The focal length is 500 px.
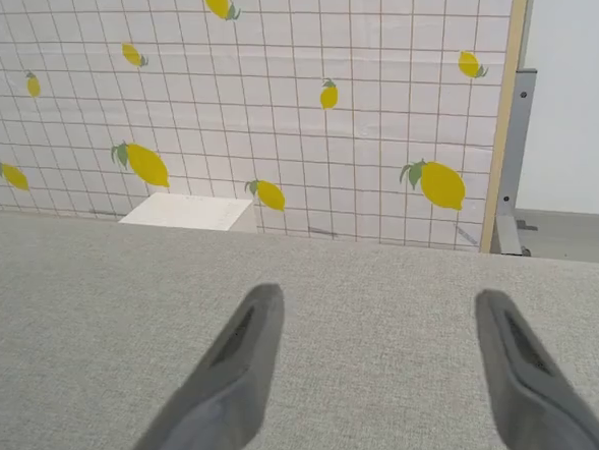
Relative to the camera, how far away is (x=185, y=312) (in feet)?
1.131

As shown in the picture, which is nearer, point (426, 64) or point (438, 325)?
point (438, 325)

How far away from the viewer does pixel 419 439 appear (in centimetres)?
23.5

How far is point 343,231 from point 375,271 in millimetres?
607

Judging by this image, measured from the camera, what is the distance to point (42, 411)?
0.902ft

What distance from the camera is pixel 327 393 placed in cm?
26.8

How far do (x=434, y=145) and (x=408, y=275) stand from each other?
53.2 centimetres

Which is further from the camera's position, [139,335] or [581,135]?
[581,135]

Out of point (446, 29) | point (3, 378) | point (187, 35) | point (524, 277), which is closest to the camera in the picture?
point (3, 378)

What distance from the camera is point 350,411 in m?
0.255

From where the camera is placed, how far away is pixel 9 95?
42.22 inches

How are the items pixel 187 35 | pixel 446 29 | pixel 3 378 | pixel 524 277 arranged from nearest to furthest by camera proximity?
pixel 3 378, pixel 524 277, pixel 446 29, pixel 187 35

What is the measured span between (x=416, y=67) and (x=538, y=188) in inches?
16.43

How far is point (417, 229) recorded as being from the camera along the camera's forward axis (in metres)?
0.938

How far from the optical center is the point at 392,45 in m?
0.801

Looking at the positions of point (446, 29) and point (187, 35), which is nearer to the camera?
point (446, 29)

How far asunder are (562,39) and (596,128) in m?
0.187

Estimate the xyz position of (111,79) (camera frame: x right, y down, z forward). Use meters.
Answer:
(-0.346, -0.268, 0.988)

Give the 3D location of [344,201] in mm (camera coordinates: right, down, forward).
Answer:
(86, -45, 960)

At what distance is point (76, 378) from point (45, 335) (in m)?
0.054

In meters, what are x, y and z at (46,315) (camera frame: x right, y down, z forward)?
(-0.170, 0.061, 0.354)

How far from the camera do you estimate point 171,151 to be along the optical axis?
3.359 feet

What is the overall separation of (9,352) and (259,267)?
17.0cm
